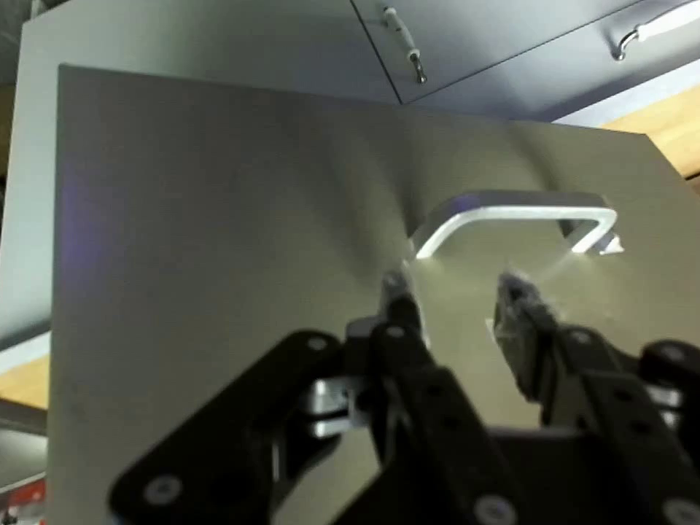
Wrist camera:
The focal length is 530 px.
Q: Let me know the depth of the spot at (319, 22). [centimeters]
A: ~76.2 centimeters
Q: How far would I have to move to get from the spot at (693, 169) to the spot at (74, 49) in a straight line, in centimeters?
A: ~99.1 centimeters
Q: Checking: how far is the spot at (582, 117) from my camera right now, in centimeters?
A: ~52.7 centimeters
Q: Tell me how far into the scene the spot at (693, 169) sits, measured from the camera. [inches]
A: ~25.3 inches
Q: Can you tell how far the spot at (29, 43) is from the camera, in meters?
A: ~1.024 meters
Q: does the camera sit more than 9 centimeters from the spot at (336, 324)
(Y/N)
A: Y
